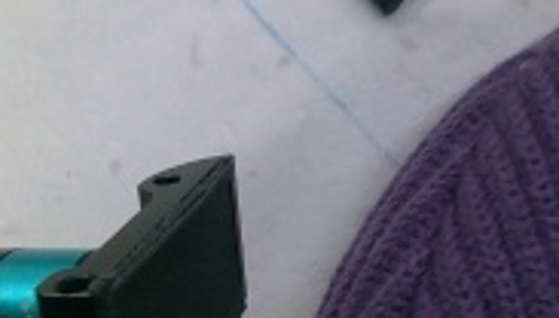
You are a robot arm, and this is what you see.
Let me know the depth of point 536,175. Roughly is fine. roughly 10 cm
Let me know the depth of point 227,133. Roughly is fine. roughly 15 cm
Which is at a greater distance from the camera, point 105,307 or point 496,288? point 496,288
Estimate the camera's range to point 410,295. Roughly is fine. roughly 10 cm
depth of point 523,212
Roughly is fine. roughly 10 cm
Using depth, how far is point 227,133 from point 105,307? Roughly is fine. roughly 8 cm
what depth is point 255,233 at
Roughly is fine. roughly 14 cm
